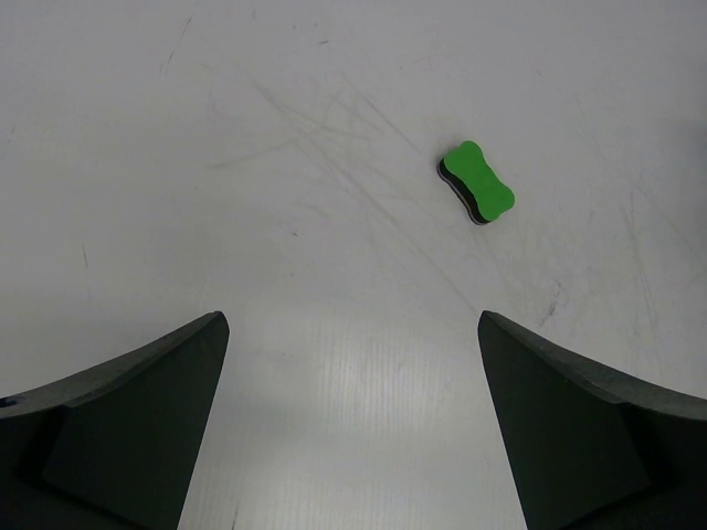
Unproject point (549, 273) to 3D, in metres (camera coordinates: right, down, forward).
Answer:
(0.177, 0.001, 0.395)

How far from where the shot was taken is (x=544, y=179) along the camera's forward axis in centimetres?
41.6

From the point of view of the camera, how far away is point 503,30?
0.442 meters

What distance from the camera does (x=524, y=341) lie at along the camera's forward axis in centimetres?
11.2

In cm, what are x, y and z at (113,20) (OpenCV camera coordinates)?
(-19.6, -20.3, 34.6)

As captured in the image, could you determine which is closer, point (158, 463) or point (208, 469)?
point (158, 463)

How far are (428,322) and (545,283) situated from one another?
0.122 metres

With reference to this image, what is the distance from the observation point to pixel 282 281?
33.5 centimetres

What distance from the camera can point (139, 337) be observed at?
30.3 centimetres

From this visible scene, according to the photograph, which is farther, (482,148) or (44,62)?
(482,148)

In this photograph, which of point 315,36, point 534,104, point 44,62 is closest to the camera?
point 44,62

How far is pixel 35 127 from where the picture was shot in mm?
315

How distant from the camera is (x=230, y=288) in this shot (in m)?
0.325

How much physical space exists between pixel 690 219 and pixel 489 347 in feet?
1.472

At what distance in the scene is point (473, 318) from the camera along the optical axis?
36.8 cm

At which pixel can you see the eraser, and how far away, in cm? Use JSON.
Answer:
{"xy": [476, 182], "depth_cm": 38.0}

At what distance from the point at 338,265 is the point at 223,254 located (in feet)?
0.292

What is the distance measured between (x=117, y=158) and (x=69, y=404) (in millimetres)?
305
